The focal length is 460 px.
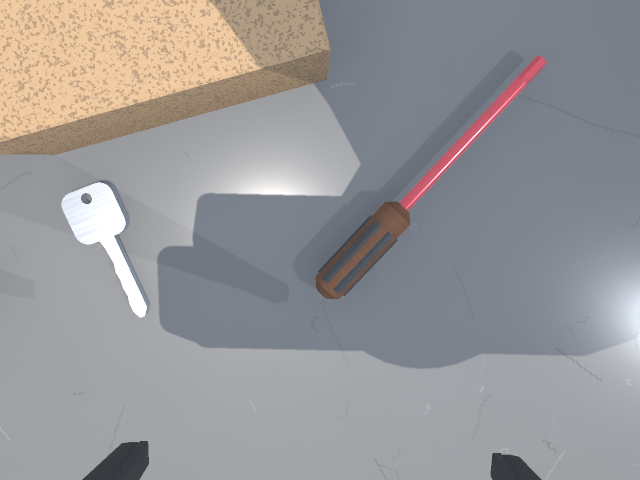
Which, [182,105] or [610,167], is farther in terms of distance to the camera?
[610,167]

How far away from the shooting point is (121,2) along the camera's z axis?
0.115m

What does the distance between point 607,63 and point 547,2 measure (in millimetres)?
31

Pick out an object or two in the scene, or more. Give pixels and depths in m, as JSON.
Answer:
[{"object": "box", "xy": [144, 64], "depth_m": 0.117}, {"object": "screwdriver", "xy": [396, 214], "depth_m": 0.161}, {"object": "key", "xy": [105, 230], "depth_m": 0.171}]

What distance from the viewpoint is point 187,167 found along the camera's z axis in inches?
6.71

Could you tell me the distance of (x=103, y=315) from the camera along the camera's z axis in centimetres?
18.1

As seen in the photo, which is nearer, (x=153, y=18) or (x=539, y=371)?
(x=153, y=18)

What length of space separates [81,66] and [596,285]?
189 mm

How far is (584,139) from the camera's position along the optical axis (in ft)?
0.554

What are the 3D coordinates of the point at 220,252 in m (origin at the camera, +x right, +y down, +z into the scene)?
(-0.038, 0.005, 0.176)

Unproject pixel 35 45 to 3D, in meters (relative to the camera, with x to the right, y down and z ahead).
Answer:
(-0.072, -0.049, 0.117)

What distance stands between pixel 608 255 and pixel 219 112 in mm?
156

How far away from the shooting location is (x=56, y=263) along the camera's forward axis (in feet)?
0.580

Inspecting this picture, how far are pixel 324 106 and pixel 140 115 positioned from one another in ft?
0.208

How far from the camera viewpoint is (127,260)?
175 millimetres

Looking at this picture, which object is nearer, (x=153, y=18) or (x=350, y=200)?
(x=153, y=18)

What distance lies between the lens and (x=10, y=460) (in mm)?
192

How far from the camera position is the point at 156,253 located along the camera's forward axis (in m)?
0.176
